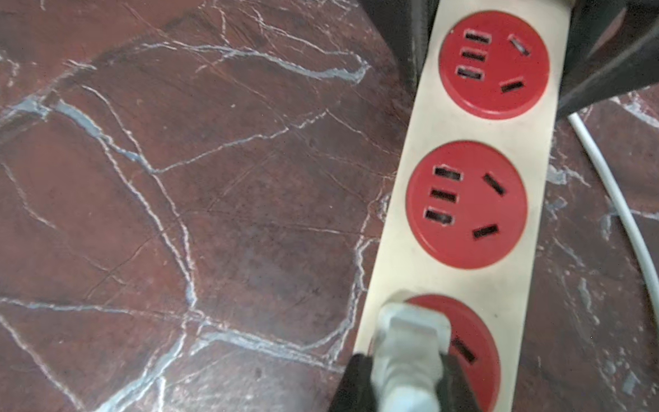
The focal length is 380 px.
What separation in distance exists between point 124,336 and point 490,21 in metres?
0.162

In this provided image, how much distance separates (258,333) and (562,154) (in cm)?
13.3

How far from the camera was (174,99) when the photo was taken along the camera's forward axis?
16.4 centimetres

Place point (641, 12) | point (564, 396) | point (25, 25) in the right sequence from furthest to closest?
point (25, 25) → point (564, 396) → point (641, 12)

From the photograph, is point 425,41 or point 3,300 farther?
point 3,300

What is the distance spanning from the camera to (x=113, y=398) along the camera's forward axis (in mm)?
150

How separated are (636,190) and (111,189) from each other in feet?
0.674

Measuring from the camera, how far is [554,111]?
10.8 cm

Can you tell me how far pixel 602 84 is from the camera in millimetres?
92

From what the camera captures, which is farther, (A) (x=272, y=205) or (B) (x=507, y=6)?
(A) (x=272, y=205)

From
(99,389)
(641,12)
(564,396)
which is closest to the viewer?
(641,12)

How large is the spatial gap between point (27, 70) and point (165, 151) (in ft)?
0.213

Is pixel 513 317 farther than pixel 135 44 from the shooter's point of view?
No

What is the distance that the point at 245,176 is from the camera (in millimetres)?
155

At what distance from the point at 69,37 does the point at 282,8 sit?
8.6 centimetres

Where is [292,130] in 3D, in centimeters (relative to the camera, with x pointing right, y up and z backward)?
(-1.4, 2.9, -15.5)

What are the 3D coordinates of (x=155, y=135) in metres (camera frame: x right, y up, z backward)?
(-0.066, 0.027, -0.163)

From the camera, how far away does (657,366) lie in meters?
0.124

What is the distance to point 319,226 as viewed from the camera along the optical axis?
0.148 metres

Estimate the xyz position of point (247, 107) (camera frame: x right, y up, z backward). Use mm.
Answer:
(-32, 38, -159)

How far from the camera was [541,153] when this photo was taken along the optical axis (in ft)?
0.352

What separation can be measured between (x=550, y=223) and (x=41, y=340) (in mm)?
186

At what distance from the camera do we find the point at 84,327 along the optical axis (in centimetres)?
15.5
